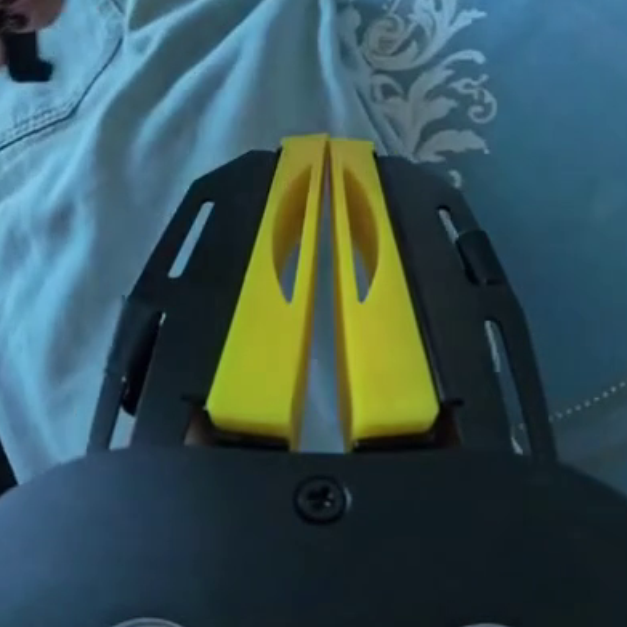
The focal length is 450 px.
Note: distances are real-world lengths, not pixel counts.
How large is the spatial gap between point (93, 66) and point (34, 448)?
1.228 ft

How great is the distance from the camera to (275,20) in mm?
306

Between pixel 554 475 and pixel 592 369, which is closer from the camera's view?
pixel 554 475

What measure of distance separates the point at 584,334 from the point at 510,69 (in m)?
0.199

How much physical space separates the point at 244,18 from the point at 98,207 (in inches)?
8.13

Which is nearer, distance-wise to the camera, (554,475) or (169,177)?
(554,475)

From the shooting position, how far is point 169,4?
0.343m

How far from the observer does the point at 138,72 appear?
351mm

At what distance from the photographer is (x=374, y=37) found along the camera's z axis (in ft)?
1.038

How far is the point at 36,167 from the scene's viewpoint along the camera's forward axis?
395mm

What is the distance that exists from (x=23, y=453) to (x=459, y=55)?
51.0 cm

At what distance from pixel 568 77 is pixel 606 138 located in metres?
0.055

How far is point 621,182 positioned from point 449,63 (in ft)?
0.518

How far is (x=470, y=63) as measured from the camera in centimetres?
29.3

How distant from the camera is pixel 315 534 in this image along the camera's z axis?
0.181ft

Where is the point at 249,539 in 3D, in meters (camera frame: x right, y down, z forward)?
(-0.008, 0.028, 0.055)

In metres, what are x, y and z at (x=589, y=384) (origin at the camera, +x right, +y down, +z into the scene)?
(0.178, 0.058, 0.273)

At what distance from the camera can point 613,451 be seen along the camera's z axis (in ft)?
0.875

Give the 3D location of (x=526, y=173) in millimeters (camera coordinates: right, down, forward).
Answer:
(150, -89, 283)

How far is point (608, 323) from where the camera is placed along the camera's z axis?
268 mm
